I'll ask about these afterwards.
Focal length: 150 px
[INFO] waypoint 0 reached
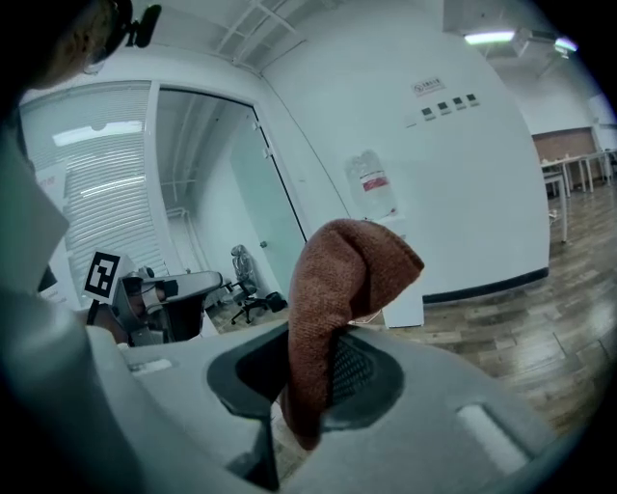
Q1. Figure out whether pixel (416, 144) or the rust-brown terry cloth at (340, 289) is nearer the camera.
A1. the rust-brown terry cloth at (340, 289)

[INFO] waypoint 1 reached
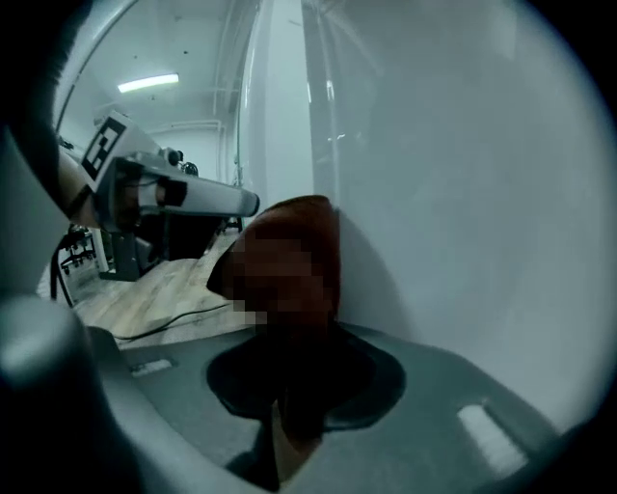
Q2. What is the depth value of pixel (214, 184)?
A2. approximately 9.0 cm

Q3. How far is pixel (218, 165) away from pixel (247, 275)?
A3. approximately 456.6 cm

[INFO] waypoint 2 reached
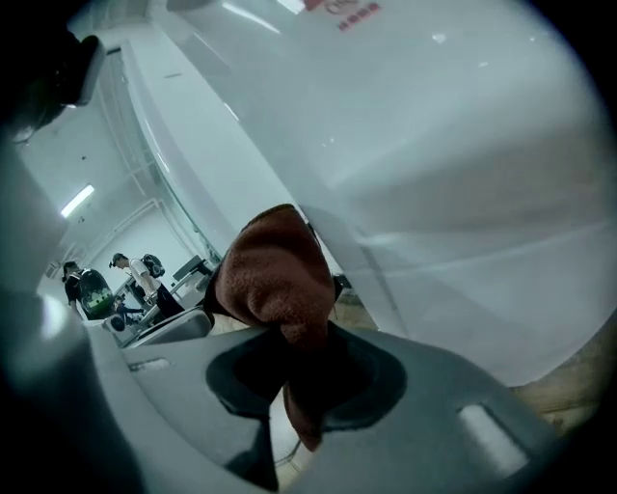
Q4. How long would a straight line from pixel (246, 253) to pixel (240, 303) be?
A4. approximately 3.2 cm

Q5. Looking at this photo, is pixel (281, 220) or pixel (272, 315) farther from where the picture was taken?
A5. pixel (281, 220)

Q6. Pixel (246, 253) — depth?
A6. approximately 9.2 cm

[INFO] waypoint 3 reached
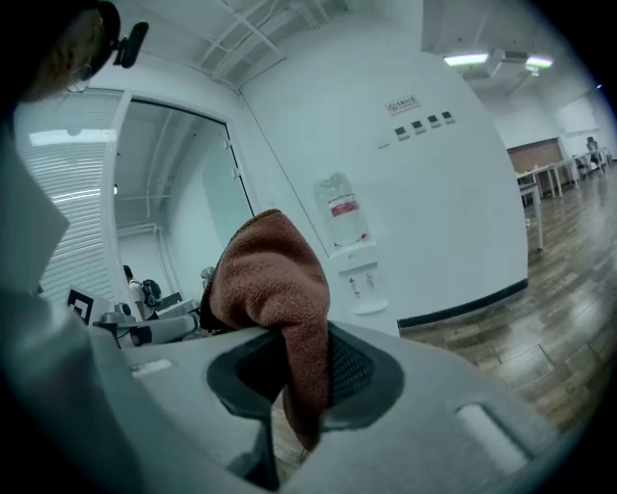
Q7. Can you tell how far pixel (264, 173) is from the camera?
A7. approximately 123.7 cm

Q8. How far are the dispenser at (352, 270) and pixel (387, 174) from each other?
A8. approximately 66.5 cm

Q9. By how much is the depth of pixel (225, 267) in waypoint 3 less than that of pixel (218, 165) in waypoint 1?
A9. 314.8 cm

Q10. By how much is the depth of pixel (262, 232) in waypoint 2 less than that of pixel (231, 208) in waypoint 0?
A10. 202.0 cm

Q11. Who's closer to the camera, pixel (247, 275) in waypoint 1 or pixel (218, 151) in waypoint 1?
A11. pixel (247, 275) in waypoint 1

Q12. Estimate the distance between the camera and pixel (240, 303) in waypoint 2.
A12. approximately 8.2 cm

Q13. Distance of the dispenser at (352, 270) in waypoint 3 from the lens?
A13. approximately 82.9 cm

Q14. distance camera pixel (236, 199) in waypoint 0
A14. approximately 195.6 cm

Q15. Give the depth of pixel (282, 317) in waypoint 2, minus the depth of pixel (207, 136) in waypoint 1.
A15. -279.9 cm

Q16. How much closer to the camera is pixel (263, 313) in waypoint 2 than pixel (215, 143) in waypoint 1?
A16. 297.5 cm

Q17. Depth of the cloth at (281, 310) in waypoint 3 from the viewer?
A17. approximately 7.4 cm

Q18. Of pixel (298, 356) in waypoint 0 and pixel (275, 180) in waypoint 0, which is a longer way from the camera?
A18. pixel (275, 180) in waypoint 0

